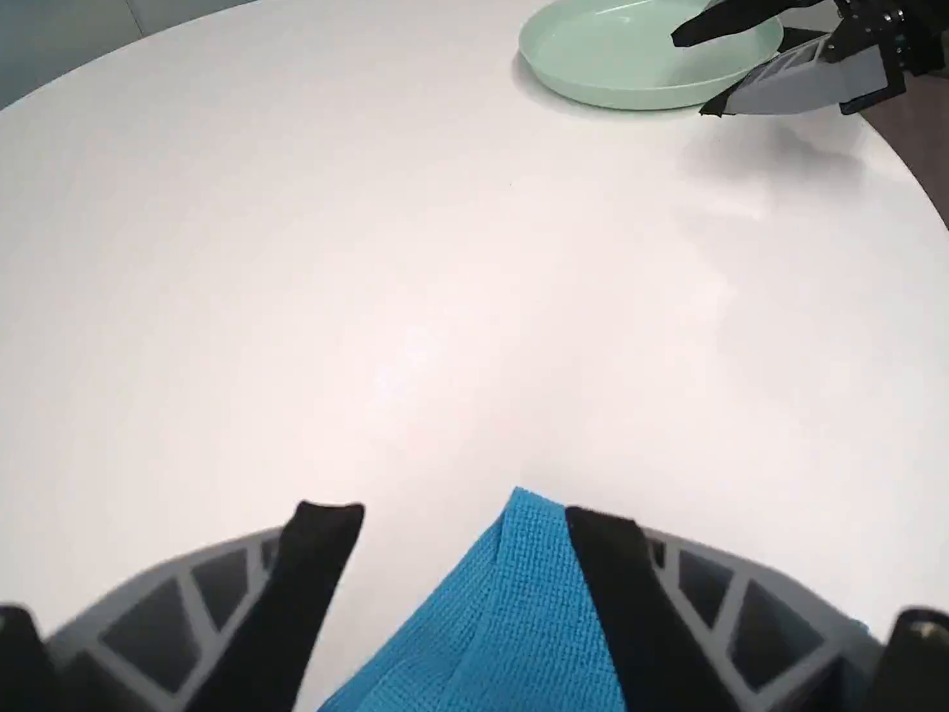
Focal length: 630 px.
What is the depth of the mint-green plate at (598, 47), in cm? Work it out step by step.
True size ≈ 18.1 cm
Edges: (519, 45), (778, 45)
Size in pixels = 778 - 519 = 259 px
Depth = focal length · true size / size in pixels = 630 · 18.1 / 259 = 44.0 cm
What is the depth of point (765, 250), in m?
0.300
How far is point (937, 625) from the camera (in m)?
0.072
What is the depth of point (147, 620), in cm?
7.9
